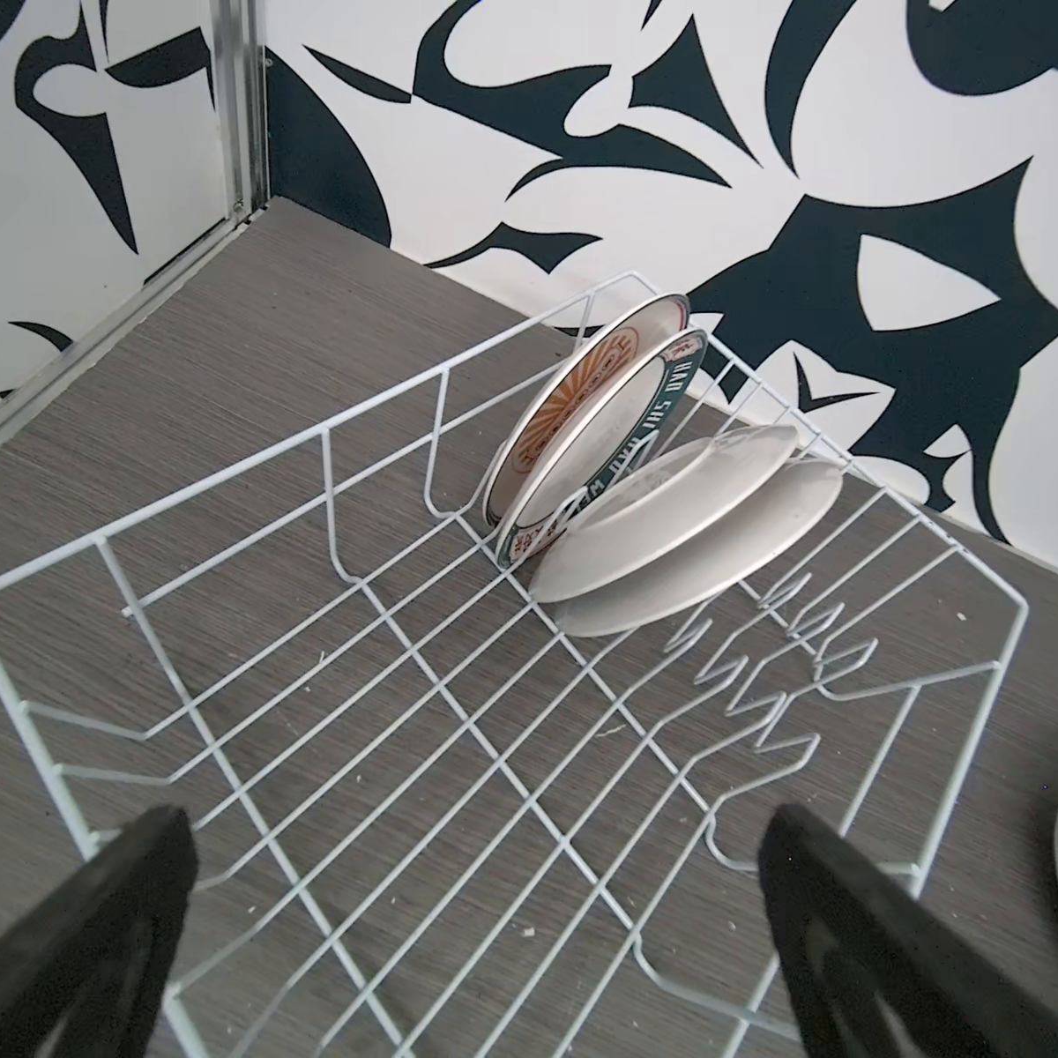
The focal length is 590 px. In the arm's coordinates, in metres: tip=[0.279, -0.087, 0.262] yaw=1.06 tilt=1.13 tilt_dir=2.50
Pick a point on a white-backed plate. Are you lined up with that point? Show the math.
White-backed plate: at (690, 487)
Spot straight below the gripper: (329, 934)
Offset right in the picture ≈ 0.150 m
Offset up in the picture ≈ 0.175 m
Picture right, in the arm's axes = (cos(yaw), sin(yaw)) = (cos(1.06), sin(1.06)) = (0.489, 0.872)
Picture up, in the arm's axes = (-sin(yaw), cos(yaw)) = (-0.872, 0.489)
Move = offset right × picture right + offset up × picture up = 0.150 × (0.489, 0.872) + 0.175 × (-0.872, 0.489) = (-0.079, 0.216) m
Goal = tip + move = (0.279, -0.087) + (-0.079, 0.216) = (0.200, 0.129) m
Distance to move = √((-0.079)² + 0.216²) = 0.230 m
Lined up (within 0.02 m)? 0.230 ≥ 0.02, so no
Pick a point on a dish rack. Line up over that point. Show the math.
Dish rack: at (479, 799)
Spot straight below the gripper: (329, 934)
Offset right in the picture ≈ 0.076 m
Offset up in the picture ≈ 0.060 m
Picture right, in the arm's axes = (cos(yaw), sin(yaw)) = (cos(1.06), sin(1.06)) = (0.489, 0.872)
Picture up, in the arm's axes = (-sin(yaw), cos(yaw)) = (-0.872, 0.489)
Move = offset right × picture right + offset up × picture up = 0.076 × (0.489, 0.872) + 0.060 × (-0.872, 0.489) = (-0.015, 0.096) m
Goal = tip + move = (0.279, -0.087) + (-0.015, 0.096) = (0.264, 0.009) m
Distance to move = √((-0.015)² + 0.096²) = 0.097 m
Lined up before moving (within 0.02 m)? 0.097 ≥ 0.02, so no
